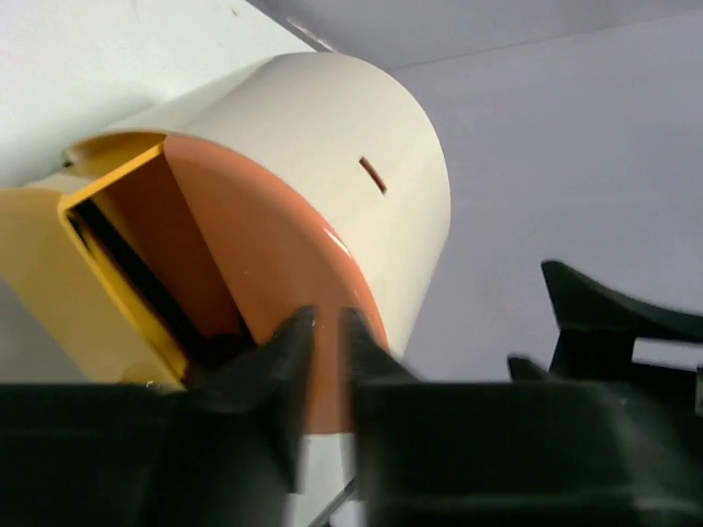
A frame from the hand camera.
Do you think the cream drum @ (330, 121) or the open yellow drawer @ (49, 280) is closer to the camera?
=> open yellow drawer
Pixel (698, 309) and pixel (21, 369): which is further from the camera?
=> pixel (698, 309)
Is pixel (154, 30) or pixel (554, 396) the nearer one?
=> pixel (554, 396)
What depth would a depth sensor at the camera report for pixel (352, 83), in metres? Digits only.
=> 0.271
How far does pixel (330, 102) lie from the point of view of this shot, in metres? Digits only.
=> 0.246
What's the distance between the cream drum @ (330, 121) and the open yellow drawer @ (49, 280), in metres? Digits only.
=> 0.153
